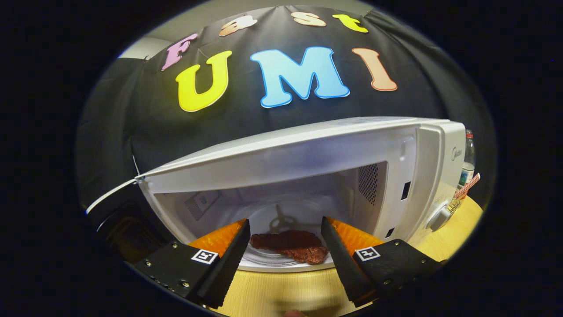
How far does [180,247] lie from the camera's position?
0.215ft

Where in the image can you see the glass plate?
(268, 262)

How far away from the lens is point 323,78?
1.426ft

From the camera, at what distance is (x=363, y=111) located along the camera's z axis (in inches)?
18.16

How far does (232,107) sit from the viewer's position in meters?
0.477

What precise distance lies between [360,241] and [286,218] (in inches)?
7.59

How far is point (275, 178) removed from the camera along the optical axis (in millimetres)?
95

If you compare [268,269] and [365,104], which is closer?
[268,269]

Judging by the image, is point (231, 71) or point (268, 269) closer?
point (268, 269)

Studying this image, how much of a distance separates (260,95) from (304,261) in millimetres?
554

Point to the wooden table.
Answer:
[281, 290]

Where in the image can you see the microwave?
(308, 176)

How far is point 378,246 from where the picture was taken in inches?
2.76

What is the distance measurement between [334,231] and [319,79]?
54.6 centimetres

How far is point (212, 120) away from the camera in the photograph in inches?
19.21

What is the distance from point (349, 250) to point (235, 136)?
0.521m

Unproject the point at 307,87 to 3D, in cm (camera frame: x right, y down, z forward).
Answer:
(8.0, -31.7, 45.0)

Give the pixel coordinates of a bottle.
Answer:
[469, 160]

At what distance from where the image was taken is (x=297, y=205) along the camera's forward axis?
288mm

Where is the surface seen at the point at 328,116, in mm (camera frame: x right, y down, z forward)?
(156, -198, 478)

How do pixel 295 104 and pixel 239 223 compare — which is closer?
pixel 239 223

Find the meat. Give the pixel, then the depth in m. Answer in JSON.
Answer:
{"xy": [290, 245], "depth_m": 0.188}
